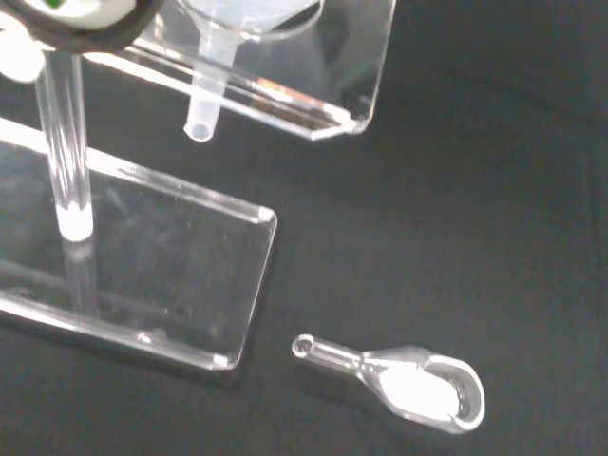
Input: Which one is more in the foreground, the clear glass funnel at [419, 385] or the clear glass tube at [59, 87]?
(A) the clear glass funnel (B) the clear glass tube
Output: B
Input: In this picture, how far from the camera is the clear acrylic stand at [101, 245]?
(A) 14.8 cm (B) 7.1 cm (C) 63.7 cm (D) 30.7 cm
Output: D
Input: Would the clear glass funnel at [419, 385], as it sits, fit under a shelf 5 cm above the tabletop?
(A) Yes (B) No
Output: A
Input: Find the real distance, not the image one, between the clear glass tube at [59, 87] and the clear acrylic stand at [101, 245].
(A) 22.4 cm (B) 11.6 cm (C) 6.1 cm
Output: B
